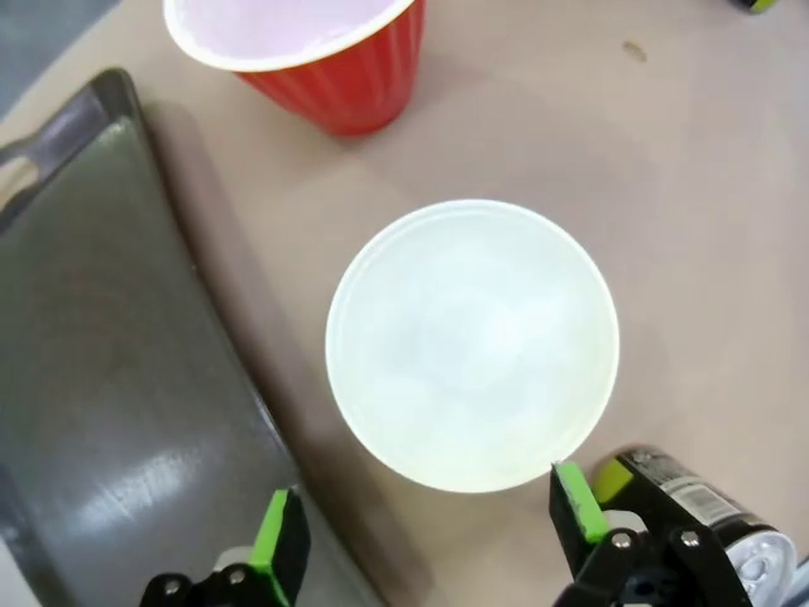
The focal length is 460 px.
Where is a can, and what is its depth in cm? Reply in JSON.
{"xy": [641, 481], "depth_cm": 17.0}
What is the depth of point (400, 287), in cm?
17.1
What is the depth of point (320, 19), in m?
0.204
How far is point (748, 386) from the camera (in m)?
0.201
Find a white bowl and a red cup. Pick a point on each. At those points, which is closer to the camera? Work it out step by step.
White bowl: at (496, 272), depth ≈ 16.9 cm
Red cup: at (352, 89), depth ≈ 14.7 cm
Compare the depths: 14.7 < 16.9
Closer: red cup
